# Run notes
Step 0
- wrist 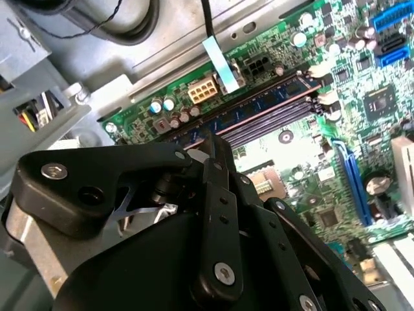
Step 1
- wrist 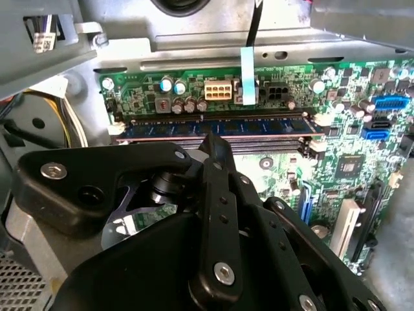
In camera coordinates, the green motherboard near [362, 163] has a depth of twenty-two centimetres.
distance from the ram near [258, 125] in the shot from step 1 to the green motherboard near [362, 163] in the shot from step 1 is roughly eleven centimetres
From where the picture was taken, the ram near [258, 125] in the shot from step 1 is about seventeen centimetres away.
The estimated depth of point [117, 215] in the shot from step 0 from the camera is nine centimetres.
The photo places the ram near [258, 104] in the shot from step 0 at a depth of seventeen centimetres.
